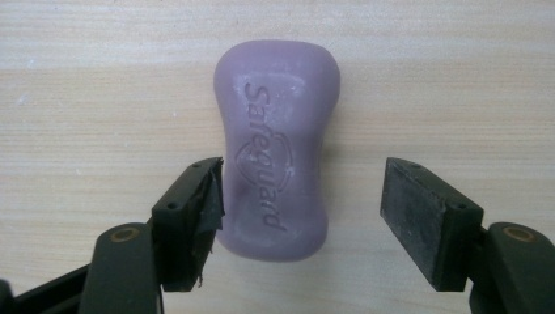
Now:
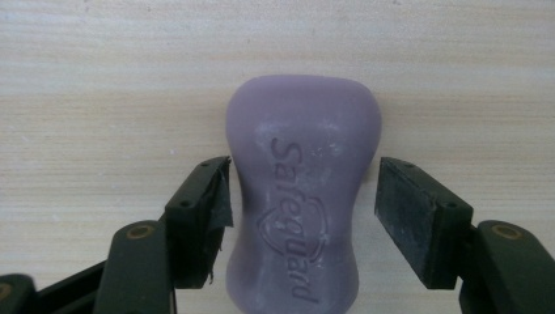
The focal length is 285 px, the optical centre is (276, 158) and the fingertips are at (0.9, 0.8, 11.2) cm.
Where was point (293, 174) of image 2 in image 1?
[263, 113]
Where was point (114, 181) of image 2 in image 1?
[127, 140]
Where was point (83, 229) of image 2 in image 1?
[99, 182]
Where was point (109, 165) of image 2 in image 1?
[124, 126]
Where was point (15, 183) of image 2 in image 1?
[49, 142]
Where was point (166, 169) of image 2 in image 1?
[169, 129]
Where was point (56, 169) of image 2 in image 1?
[82, 130]
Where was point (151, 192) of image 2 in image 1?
[156, 150]
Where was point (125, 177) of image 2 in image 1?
[136, 136]
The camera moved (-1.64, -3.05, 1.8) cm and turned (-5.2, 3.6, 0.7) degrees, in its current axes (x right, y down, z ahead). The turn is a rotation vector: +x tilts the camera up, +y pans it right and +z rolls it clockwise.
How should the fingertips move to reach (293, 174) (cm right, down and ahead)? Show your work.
In image 1: (263, 113)
Lens distortion: small
Without the rotation = (263, 113) rotated by (5.2, -3.6, -0.7) degrees = (244, 86)
Disparity in y = 86 - 174 = -88 px
Pixels from centre = 86 - 158 = -72 px
Depth = (focal length × move down - pixels from centre × move ahead) / disparity = (285 × (-3.05) - (-72) × 1.8) / (-88) = (-869.25 - (-129.6)) / (-88) = -739.65 / (-88) = 8.4 cm
Right of the camera = (x - centre x) × depth / focal length = (293 - 276) × 8.4 / 285 = 0.5 cm
Down from the camera = (y - centre y) × depth / focal length = (174 - 158) × 8.4 / 285 = 0.5 cm
From the fingertips = (right, down, depth) - fingertips = (0.5, 0.5, 8.4) - (0.9, 0.8, 11.2) = (-0.4, -0.3, -2.8) cm
Is that point where the fingertips would close? maybe
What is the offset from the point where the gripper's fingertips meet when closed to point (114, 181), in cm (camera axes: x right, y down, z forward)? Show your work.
In image 1: (127, 140)
Lens distortion: small
Without the rotation = (127, 140) rotated by (5.2, -3.6, -0.7) degrees = (101, 115)
Disparity in y = 115 - 181 = -66 px
Pixels from centre = 115 - 158 = -43 px
Depth = (focal length × move down - pixels from centre × move ahead) / disparity = (285 × (-3.05) - (-43) × 1.8) / (-66) = (-869.25 - (-77.4)) / (-66) = -791.85 / (-66) = 12.0 cm
Right of the camera = (x - centre x) × depth / focal length = (114 - 276) × 12.0 / 285 = -6.8 cm
Down from the camera = (y - centre y) × depth / focal length = (181 - 158) × 12.0 / 285 = 1.0 cm
From the fingertips = (right, down, depth) - fingertips = (-6.8, 1.0, 12.0) - (0.9, 0.8, 11.2) = (-7.7, 0.2, 0.8) cm
Is that point where the fingertips would close? no
